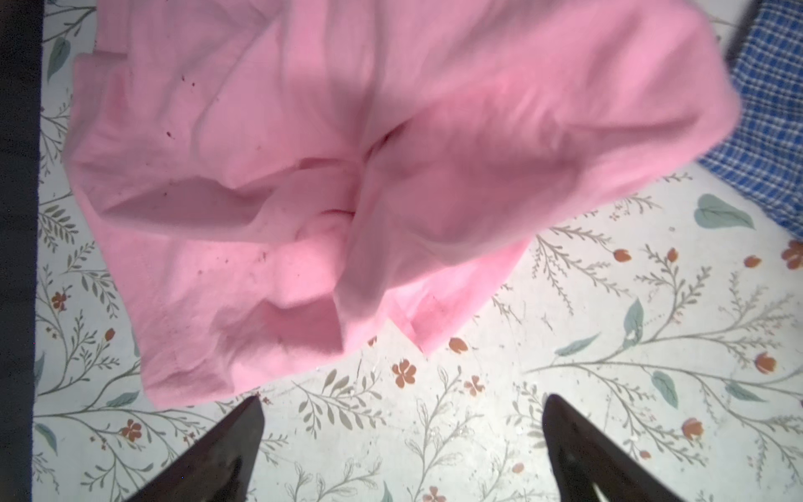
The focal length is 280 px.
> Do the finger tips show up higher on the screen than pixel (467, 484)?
yes
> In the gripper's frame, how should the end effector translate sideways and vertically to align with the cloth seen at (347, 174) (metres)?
0.029 m left, 0.051 m up
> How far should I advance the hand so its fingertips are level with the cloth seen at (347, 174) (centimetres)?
10.4 cm
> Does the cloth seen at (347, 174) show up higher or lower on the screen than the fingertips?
higher
